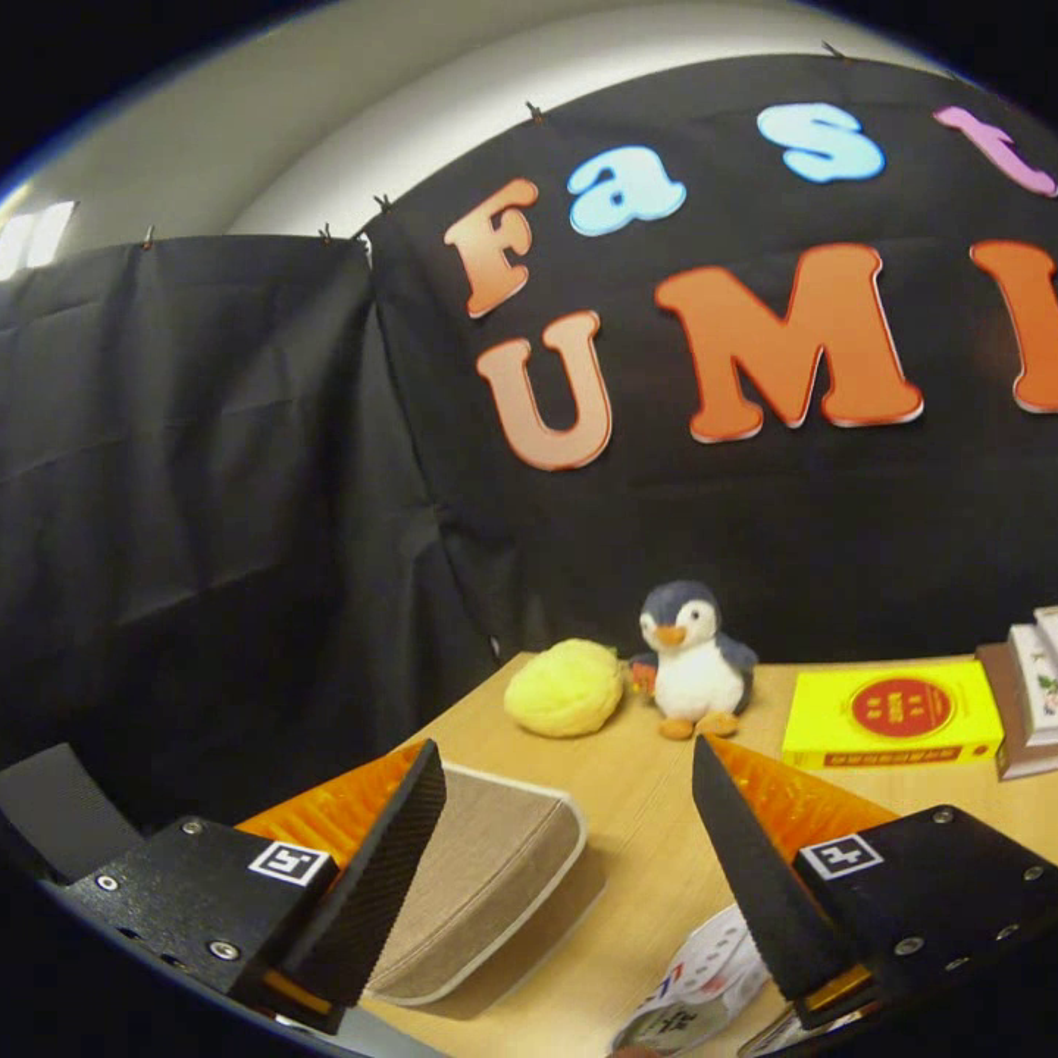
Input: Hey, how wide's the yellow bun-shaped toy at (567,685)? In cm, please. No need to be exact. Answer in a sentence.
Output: The breadth of the yellow bun-shaped toy at (567,685) is about 16 cm.
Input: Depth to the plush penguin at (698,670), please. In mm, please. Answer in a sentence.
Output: The distance from the camera to the plush penguin at (698,670) is 557 mm.
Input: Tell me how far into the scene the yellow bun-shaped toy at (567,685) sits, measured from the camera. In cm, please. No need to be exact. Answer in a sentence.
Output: Measured from the camera, the yellow bun-shaped toy at (567,685) is 60 cm away.
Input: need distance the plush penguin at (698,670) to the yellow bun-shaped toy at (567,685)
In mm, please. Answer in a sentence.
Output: Between the plush penguin at (698,670) and the yellow bun-shaped toy at (567,685), the distance is 168 mm.
